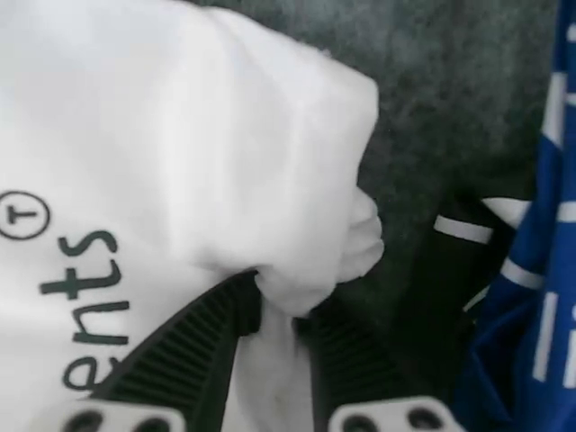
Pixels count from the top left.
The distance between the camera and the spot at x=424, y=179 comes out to 125 millimeters.
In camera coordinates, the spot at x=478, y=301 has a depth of 123 millimeters.
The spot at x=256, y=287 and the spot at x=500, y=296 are 69 millimeters apart.
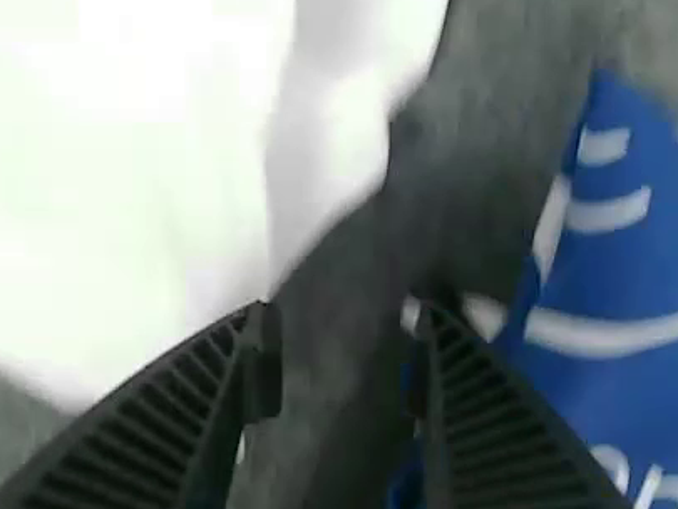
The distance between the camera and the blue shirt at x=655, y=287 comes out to 151 millimeters.
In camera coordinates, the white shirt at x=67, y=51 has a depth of 161 millimeters.
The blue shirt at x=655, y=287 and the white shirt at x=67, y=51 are 132 millimeters apart.
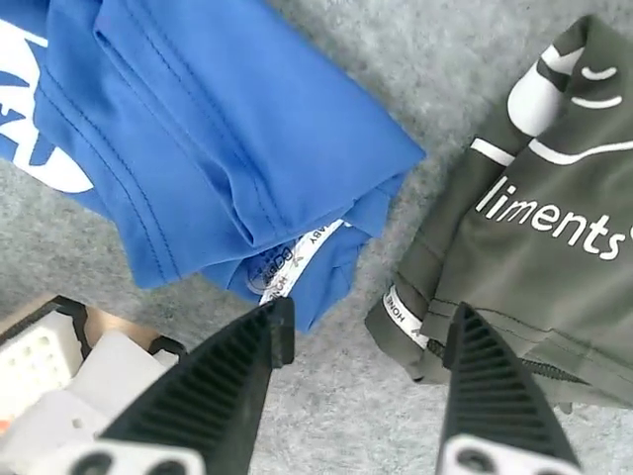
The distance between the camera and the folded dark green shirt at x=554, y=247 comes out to 213 millimeters.
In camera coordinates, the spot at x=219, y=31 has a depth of 163 millimeters.
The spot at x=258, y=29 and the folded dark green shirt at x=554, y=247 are 164 millimeters apart.
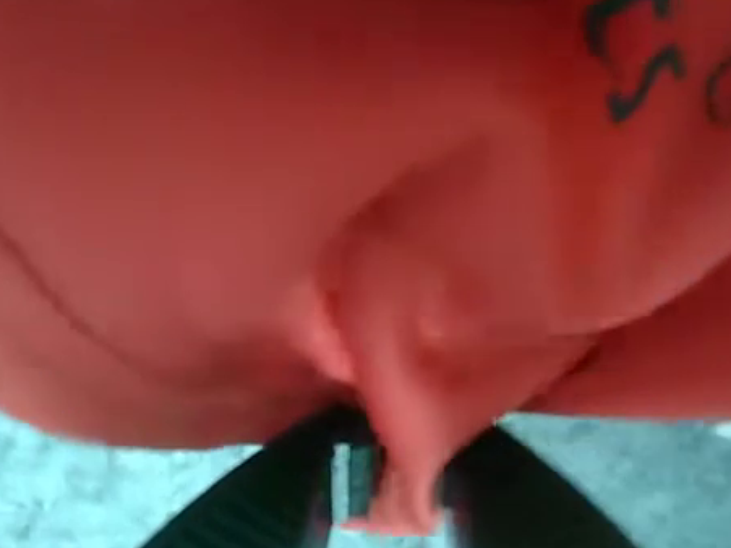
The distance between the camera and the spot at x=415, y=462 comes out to 112 millimeters.
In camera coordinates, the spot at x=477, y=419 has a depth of 112 millimeters.
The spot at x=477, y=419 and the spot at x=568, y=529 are 24 millimeters apart.
